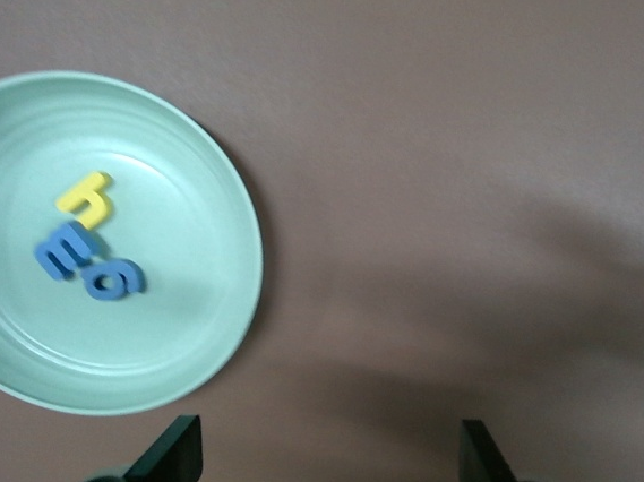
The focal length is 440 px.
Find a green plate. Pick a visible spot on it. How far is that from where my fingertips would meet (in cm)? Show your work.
Where the fingertips would meet: pixel (331, 440), depth ≈ 16.4 cm
Green plate: pixel (186, 224), depth ≈ 27.5 cm
Forward = object depth - fingertip depth = 27.5 - 16.4 = 11.1 cm
Right of the fingertips ≈ -9.8 cm
Down from the fingertips ≈ -9.3 cm
Distance = √(forward² + right² + down²) = √(11.1² + (-9.8)² + (-9.3)²) = 17.5 cm
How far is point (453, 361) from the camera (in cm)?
31.5
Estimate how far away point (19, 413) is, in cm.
29.2
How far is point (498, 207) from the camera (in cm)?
29.7
